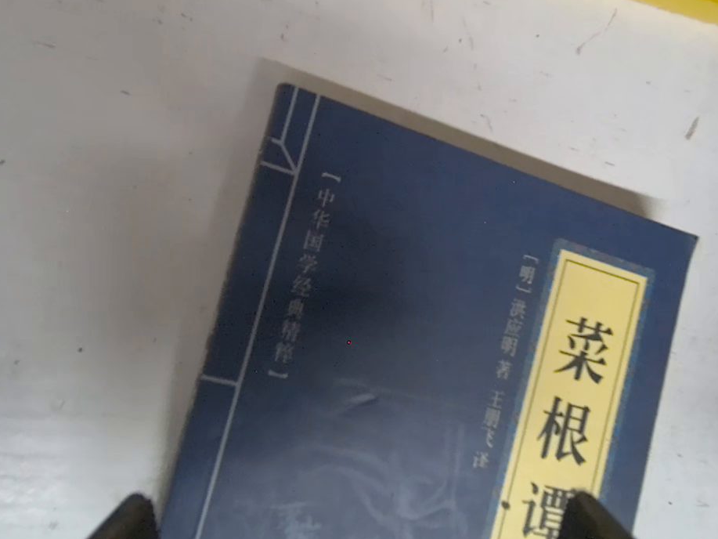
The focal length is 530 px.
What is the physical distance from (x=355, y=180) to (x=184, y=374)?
0.063m

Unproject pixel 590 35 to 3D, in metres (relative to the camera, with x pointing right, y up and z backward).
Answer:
(0.072, 0.068, -0.159)

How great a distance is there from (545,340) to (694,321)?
2.71 inches

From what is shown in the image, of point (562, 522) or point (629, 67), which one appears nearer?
point (562, 522)

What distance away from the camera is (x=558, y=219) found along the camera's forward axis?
150mm

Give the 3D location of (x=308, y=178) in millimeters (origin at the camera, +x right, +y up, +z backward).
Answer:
(-13, 22, -130)

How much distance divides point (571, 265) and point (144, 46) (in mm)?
126

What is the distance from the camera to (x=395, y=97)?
5.63 inches

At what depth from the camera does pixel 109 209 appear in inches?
4.92

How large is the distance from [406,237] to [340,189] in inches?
0.83

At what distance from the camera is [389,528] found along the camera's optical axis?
5.81 inches

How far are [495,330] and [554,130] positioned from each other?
6.0 cm

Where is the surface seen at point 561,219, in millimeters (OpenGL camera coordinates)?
(57, 14, -150)

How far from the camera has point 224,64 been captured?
12.8 cm

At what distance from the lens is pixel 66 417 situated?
0.423ft

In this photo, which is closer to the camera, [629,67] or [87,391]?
[87,391]

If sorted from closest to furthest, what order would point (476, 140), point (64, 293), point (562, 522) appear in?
point (562, 522) → point (64, 293) → point (476, 140)

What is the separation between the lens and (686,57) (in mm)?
171

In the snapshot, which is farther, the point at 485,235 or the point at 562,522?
the point at 485,235

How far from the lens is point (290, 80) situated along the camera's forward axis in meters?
0.134

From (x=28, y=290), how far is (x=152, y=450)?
0.154ft

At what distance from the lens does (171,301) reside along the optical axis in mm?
133

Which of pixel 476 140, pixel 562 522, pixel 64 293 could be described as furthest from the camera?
pixel 476 140
